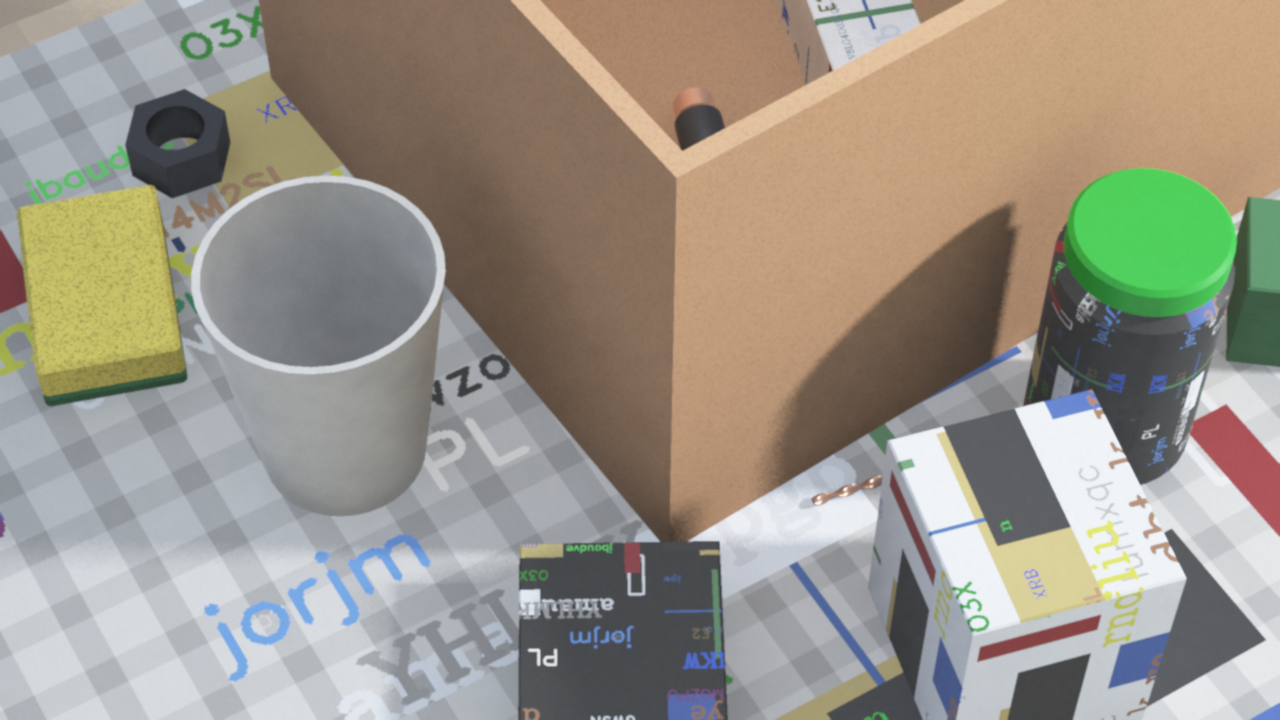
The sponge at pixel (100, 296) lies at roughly 106cm from the camera.
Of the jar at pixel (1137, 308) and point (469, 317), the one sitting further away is point (469, 317).
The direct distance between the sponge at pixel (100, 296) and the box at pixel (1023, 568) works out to 39cm.
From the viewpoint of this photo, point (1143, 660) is 94cm away.
